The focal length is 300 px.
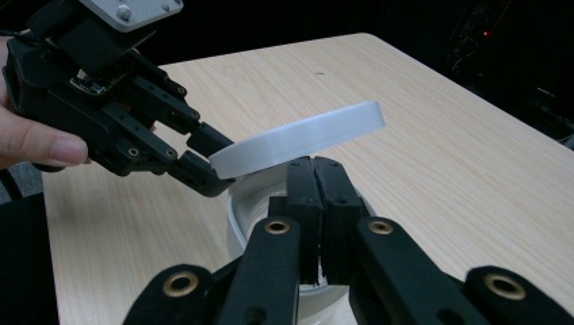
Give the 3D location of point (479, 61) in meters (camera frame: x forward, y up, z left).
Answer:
(1.686, 0.582, -1.117)

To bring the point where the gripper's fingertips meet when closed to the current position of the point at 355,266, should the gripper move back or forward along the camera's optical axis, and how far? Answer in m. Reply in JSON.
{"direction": "back", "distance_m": 0.039}

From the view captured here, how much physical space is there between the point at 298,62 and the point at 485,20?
1.648 metres

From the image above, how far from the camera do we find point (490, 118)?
441 mm

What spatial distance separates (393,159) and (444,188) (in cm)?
6.4

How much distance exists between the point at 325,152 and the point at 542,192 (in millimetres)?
256

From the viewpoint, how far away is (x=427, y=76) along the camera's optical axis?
1.682 ft

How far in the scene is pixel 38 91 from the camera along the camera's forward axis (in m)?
0.146

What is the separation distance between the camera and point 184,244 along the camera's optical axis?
0.244m

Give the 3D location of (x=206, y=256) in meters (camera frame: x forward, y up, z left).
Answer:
(0.239, -0.077, 0.065)

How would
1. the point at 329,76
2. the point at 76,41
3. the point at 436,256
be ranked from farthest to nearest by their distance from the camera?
the point at 329,76 > the point at 436,256 > the point at 76,41

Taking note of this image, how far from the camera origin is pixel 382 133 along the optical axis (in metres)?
0.382

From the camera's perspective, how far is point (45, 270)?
0.844 feet

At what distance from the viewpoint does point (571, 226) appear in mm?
309

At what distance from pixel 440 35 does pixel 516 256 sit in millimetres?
1345

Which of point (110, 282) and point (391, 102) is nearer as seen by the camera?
point (110, 282)

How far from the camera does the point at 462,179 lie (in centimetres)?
33.9

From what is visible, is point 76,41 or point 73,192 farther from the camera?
point 73,192

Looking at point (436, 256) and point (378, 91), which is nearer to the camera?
point (436, 256)

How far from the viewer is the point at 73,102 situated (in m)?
0.153

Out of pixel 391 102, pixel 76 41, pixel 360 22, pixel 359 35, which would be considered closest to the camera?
pixel 76 41

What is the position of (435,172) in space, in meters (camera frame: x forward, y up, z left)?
(0.341, -0.012, -0.173)

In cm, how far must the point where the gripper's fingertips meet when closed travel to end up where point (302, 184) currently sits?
2.5

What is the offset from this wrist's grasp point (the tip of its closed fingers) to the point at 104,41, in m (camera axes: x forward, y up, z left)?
(0.031, 0.066, 0.098)

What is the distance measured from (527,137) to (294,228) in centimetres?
49.2

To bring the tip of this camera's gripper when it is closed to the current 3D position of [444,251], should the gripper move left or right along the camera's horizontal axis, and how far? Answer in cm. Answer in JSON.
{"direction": "right", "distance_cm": 13.7}

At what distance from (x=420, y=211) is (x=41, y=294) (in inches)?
13.73
